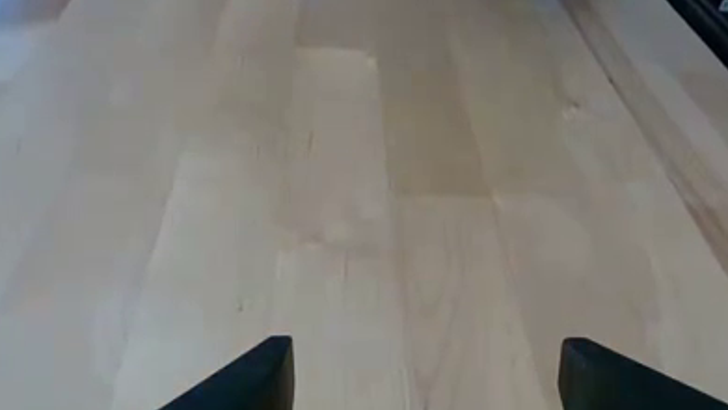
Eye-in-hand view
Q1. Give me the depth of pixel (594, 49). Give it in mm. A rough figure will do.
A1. 393

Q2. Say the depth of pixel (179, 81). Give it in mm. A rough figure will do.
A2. 316

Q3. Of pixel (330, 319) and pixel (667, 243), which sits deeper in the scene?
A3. pixel (667, 243)

